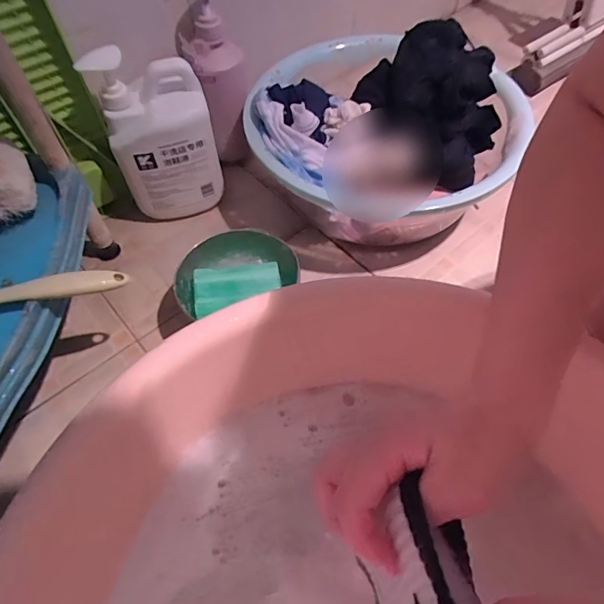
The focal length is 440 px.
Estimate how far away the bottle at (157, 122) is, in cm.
62.7
